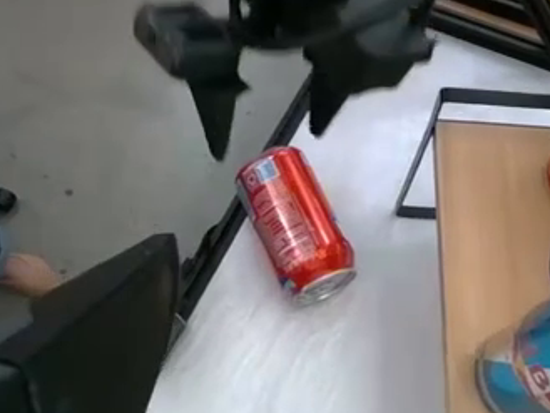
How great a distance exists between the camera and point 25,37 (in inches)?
67.93

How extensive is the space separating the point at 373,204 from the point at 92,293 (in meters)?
0.43

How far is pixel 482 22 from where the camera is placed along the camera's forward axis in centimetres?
56.7

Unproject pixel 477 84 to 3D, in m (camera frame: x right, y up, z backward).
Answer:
(0.215, 0.129, -0.551)

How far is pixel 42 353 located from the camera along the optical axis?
63 mm

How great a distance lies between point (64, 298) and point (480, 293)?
0.28 meters

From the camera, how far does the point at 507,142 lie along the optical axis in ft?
1.14

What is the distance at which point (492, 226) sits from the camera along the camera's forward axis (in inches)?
12.74

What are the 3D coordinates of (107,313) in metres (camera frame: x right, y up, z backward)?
(-0.023, -0.015, -0.077)

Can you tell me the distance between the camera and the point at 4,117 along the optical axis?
1.58m

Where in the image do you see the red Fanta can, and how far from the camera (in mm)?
[293, 223], 419 mm

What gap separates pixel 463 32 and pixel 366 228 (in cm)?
25.8

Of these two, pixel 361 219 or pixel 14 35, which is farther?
pixel 14 35

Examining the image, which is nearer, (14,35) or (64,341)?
(64,341)

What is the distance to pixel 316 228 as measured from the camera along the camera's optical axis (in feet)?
1.37

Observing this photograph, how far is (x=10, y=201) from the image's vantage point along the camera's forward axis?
142.9 cm

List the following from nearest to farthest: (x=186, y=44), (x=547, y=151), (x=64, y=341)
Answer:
(x=64, y=341), (x=186, y=44), (x=547, y=151)
